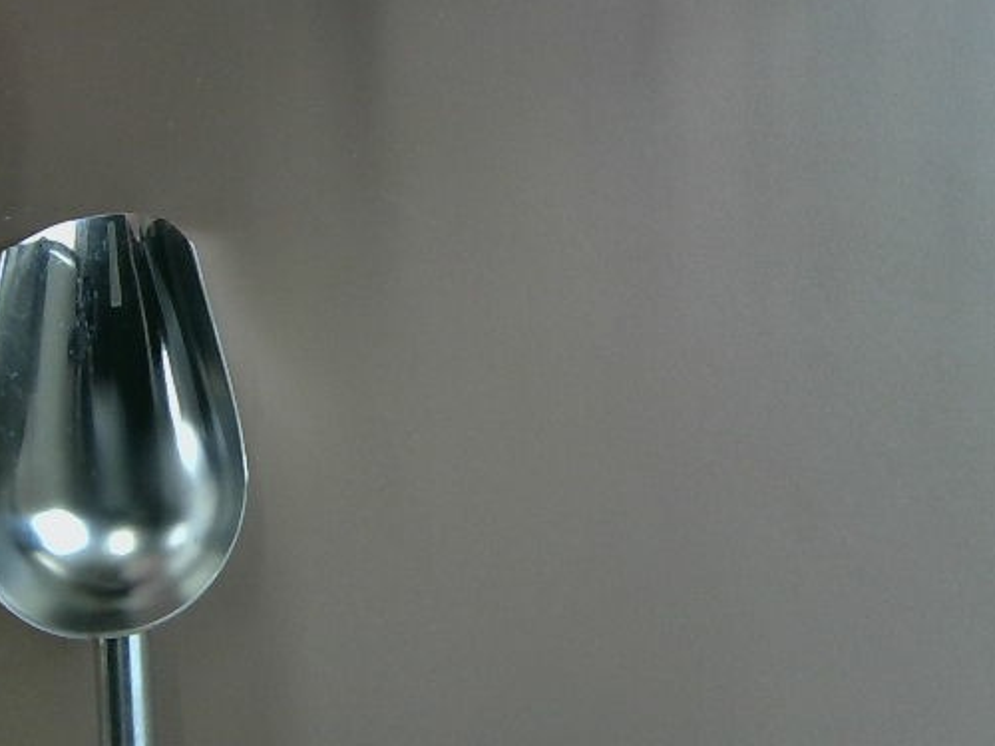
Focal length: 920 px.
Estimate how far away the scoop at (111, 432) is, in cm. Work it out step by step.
Actual size ≈ 15.3 cm
Endpoints: (85, 638), (139, 218)
Apparent size = √((139 − 85)² + (638 − 218)²) = 423 px
Depth = focal length × actual size ÷ apparent size = 920 × 15.3 ÷ 423 = 33.3 cm
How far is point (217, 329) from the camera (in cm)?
36.6
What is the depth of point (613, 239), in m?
0.373
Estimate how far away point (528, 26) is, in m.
0.368
